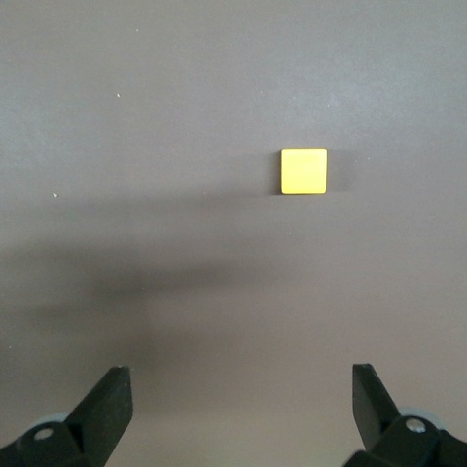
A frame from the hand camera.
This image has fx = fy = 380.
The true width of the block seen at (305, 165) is 53 mm.
